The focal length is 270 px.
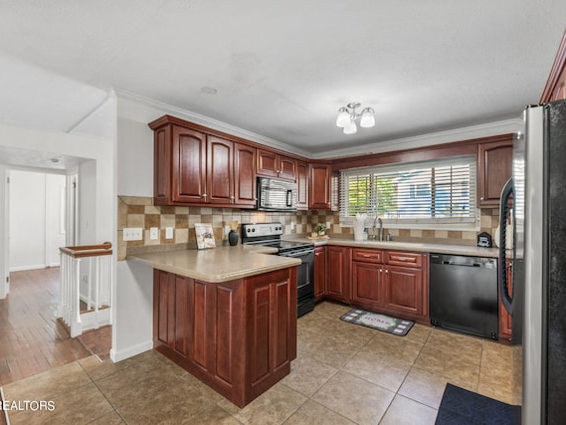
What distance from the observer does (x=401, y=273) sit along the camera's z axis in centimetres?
334

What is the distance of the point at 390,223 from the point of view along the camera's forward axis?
4.08 metres

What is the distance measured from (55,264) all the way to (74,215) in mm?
3094

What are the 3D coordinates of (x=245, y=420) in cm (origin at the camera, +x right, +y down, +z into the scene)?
(-24, 131, 173)

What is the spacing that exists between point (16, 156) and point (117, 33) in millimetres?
3453

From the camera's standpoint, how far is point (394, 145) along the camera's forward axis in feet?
13.2

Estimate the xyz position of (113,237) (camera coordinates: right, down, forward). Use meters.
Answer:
(-1.50, 0.22, 2.44)

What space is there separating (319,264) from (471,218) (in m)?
2.02

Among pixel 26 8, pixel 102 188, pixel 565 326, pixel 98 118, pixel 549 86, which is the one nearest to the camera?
pixel 565 326

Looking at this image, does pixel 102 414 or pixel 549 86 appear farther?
pixel 549 86

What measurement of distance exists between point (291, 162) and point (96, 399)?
10.4 feet

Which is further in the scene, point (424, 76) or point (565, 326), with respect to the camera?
point (424, 76)

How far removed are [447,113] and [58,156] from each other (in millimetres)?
5024

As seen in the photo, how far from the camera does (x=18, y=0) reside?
4.74 feet

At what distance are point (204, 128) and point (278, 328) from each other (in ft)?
6.50

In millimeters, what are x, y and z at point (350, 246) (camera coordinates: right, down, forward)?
(934, 466, 3769)

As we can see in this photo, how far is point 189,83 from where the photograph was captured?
2.34m

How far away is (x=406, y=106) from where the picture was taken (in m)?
2.79

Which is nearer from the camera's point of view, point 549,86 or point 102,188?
point 549,86

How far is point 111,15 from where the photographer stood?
156 cm

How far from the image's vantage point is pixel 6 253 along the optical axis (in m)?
4.28

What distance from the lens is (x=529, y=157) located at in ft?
3.22

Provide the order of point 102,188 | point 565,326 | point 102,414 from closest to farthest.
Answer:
point 565,326, point 102,414, point 102,188
